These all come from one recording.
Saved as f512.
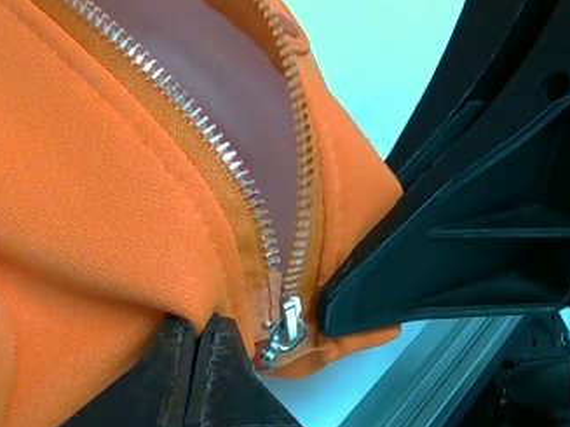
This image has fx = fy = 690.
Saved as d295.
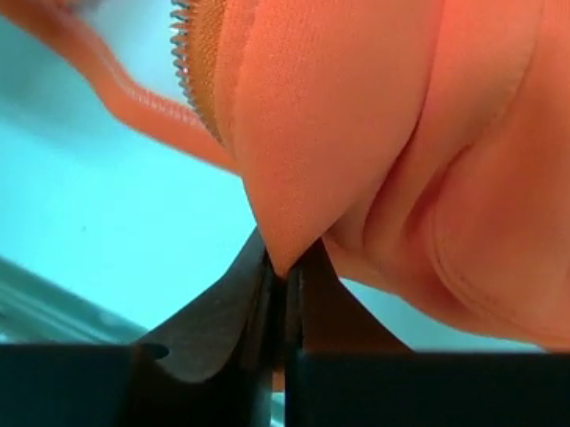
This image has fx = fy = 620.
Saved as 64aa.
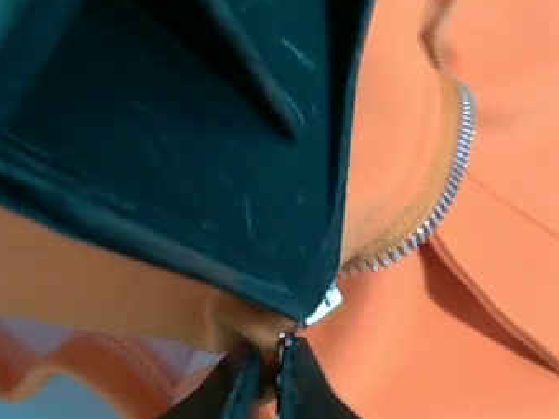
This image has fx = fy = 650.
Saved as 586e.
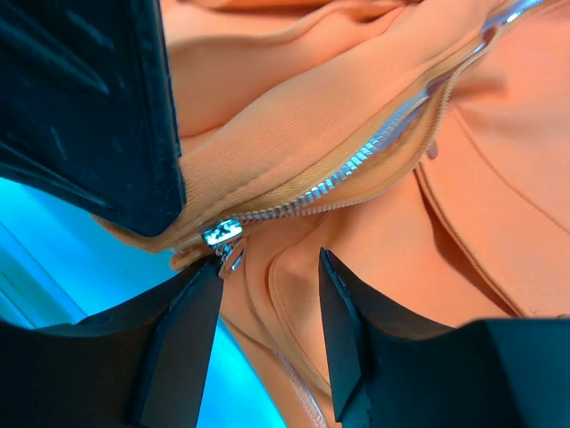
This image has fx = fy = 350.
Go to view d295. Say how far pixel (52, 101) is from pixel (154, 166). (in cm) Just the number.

6.1

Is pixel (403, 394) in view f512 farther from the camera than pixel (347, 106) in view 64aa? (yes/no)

Yes.

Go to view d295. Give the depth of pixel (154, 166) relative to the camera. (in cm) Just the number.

28.5

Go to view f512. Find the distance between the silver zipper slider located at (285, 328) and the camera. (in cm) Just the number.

16.0

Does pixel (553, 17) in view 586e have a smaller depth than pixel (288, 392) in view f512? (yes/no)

Yes.

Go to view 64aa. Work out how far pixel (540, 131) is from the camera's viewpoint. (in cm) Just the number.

34.9

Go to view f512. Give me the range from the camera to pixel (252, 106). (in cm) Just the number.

15.8

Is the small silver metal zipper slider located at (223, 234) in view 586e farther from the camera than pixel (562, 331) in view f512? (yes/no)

No.

